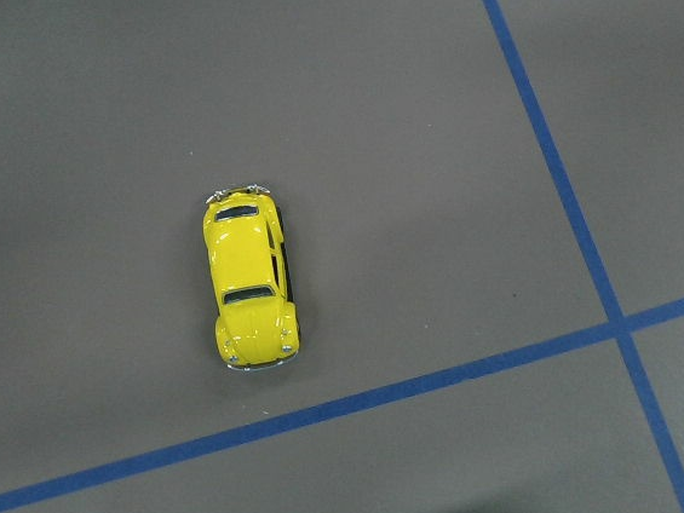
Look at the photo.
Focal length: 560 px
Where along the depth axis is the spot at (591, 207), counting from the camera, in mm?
about 365 mm
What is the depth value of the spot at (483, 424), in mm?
about 335 mm
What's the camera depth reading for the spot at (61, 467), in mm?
about 336 mm
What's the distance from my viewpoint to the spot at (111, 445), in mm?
about 338 mm
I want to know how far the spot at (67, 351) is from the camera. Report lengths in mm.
about 352 mm
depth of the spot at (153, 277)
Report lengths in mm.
about 362 mm
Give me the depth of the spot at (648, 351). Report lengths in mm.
about 343 mm
